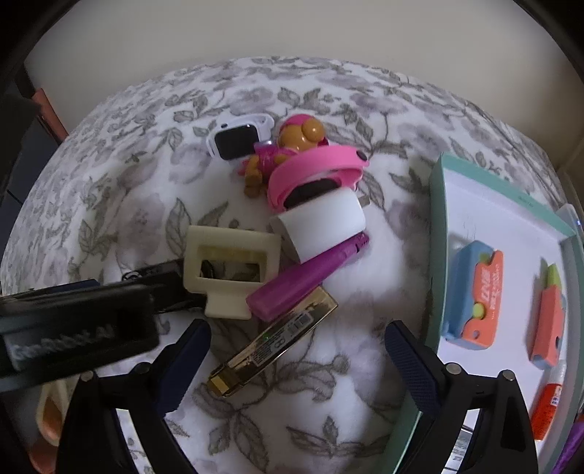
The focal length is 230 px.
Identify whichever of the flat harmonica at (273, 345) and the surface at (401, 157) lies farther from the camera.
surface at (401, 157)
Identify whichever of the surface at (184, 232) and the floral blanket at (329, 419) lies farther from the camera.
surface at (184, 232)
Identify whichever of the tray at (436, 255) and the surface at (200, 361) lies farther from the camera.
tray at (436, 255)
